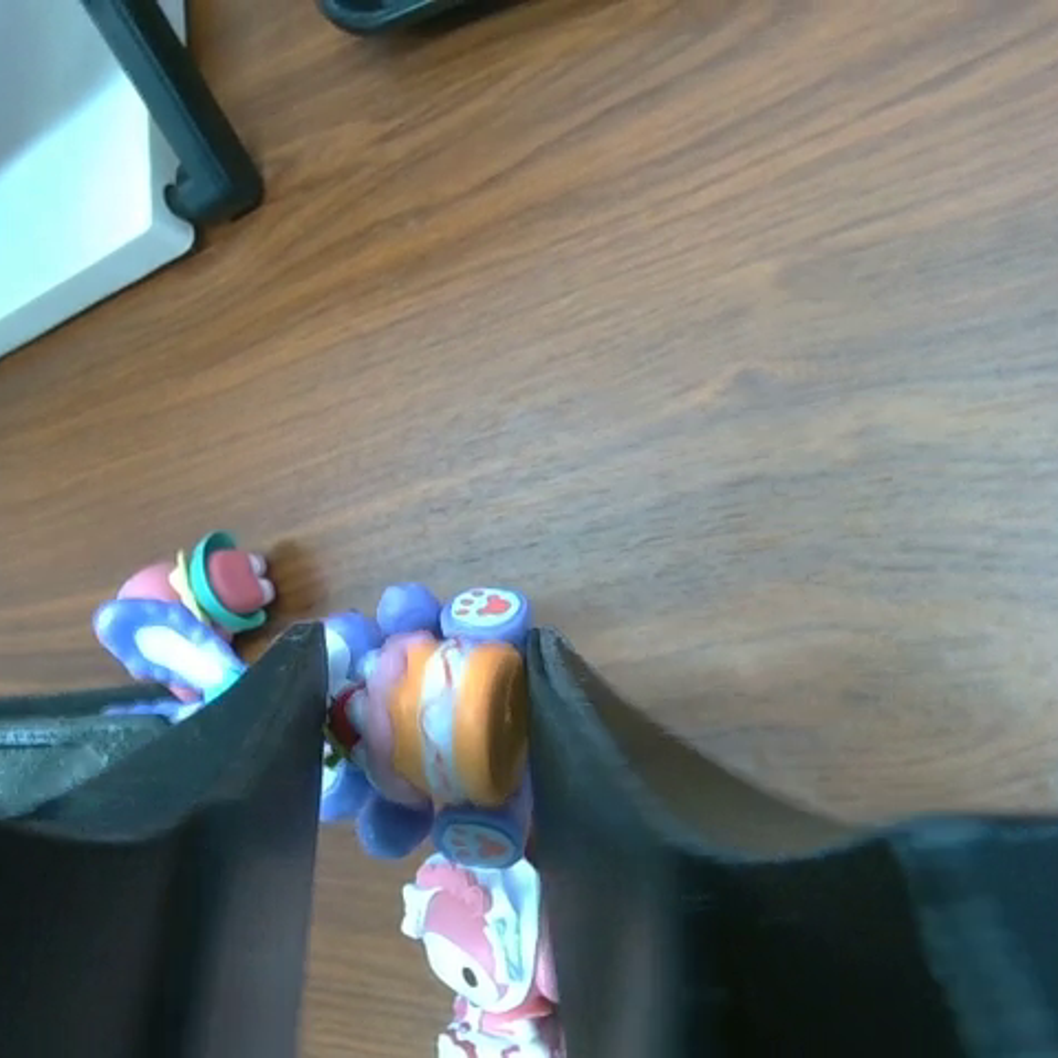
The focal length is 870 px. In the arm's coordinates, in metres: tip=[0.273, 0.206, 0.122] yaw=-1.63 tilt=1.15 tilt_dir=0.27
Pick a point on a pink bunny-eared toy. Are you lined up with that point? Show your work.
Pink bunny-eared toy: at (477, 920)
Going straight down, the gripper lands at: (425, 646)
Gap right in the picture ≈ -0.036 m, after correcting for the viewing angle (in raw pixels, the point is right of the landing spot)
Gap up in the picture ≈ -0.064 m
Picture right, in the arm's axes = (cos(yaw), sin(yaw)) = (cos(-1.63), sin(-1.63)) = (-0.059, -0.998)
Picture up, in the arm's axes = (-sin(yaw), cos(yaw)) = (0.998, -0.059)
Move = gap right · picture right + gap up · picture up = -0.036 · (-0.059, -0.998) + (-0.064) · (0.998, -0.059) = (-0.062, 0.040) m
New position = tip + move = (0.273, 0.206) + (-0.062, 0.040) = (0.211, 0.246) m
Distance to move = √((-0.062)² + 0.040²) = 0.074 m
Lined up (within 0.02 m)? 0.074 ≥ 0.02, so no
